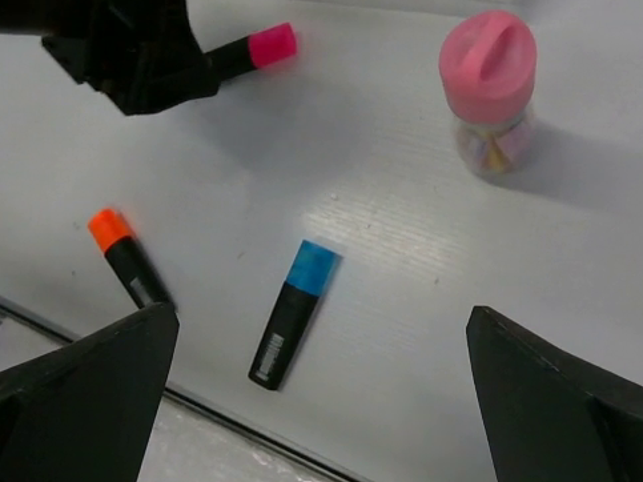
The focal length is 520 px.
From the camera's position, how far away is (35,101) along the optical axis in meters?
0.49

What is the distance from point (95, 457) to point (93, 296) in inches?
14.20

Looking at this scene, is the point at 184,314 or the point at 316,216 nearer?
the point at 316,216

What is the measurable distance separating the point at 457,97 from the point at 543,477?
17.7 cm

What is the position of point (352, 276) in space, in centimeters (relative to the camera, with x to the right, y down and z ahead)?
(2.1, 2.4, 35.8)

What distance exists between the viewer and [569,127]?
0.32 meters

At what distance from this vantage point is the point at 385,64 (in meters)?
0.37

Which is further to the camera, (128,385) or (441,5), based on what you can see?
(441,5)

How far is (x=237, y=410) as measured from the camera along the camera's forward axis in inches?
14.70

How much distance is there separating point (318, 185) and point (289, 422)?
6.57 inches

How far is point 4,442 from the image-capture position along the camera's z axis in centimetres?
7.7

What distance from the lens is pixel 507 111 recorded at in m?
0.23

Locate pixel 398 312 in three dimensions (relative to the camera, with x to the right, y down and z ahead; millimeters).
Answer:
(51, 47, 342)

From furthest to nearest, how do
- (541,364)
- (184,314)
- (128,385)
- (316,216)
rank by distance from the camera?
(184,314), (316,216), (128,385), (541,364)

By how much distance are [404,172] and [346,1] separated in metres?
0.14

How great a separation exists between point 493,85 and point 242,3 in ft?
0.91

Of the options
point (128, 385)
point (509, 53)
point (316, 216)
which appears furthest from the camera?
point (316, 216)

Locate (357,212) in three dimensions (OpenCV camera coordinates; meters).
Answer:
(0.025, -0.020, 0.363)

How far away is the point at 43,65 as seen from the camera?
1.629ft

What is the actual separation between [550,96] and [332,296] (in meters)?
0.19

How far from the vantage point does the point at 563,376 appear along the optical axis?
3.56 inches

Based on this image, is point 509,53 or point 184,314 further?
point 184,314

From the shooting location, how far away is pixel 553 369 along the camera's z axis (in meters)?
0.09
